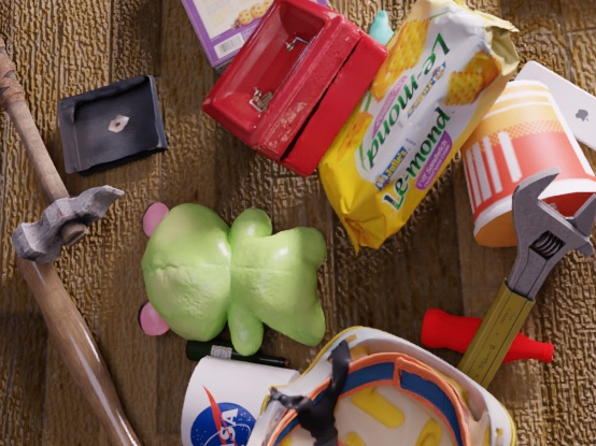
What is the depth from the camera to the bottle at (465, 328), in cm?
91.7
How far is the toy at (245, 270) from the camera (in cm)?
96.6
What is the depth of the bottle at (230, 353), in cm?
97.5
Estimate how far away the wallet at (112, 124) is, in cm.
108.2
